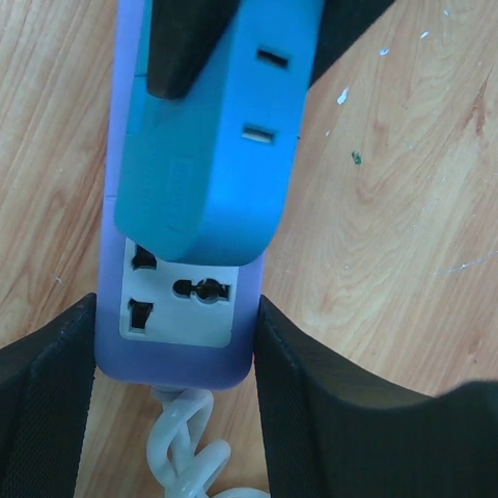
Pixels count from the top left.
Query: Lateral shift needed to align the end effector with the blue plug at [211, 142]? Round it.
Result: 1 cm right, approximately.
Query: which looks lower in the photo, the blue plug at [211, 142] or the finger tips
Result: The finger tips are lower in the photo.
